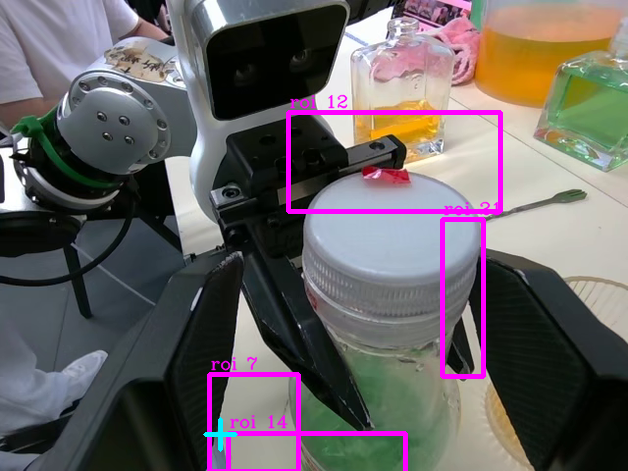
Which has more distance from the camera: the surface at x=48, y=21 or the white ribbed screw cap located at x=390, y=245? the surface at x=48, y=21
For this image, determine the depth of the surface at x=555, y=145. 17 inches
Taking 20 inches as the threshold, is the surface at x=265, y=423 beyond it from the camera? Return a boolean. false
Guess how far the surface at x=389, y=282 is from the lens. 3 inches
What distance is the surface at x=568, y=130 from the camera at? 16 inches
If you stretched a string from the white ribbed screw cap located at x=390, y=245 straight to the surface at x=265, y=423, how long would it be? 8 inches
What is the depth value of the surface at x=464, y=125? 19 inches
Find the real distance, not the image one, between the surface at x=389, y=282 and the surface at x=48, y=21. 42 inches
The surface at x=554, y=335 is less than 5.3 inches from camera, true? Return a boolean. true
